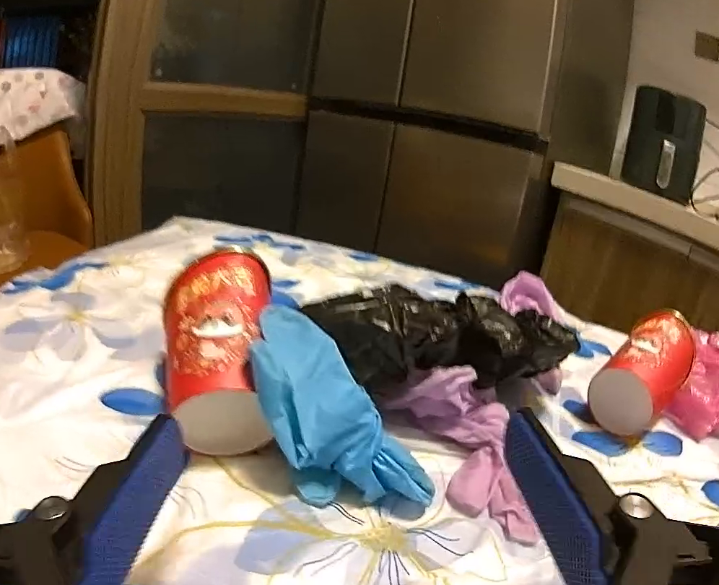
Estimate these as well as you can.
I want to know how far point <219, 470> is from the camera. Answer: 18.2 cm.
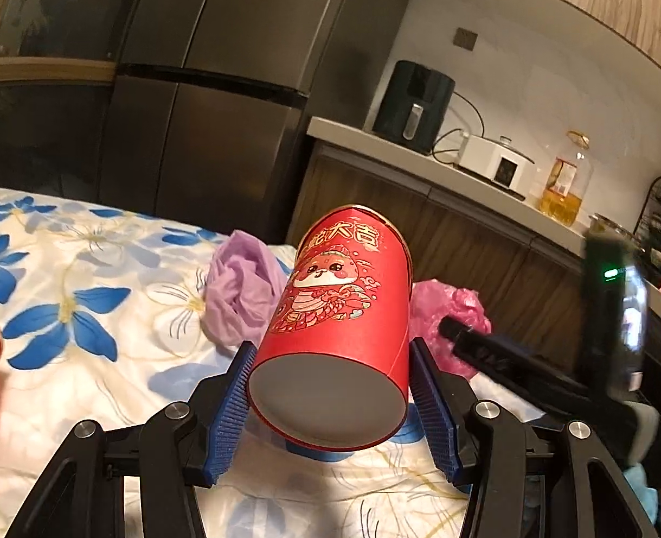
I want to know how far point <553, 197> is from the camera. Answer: 94.1 cm.
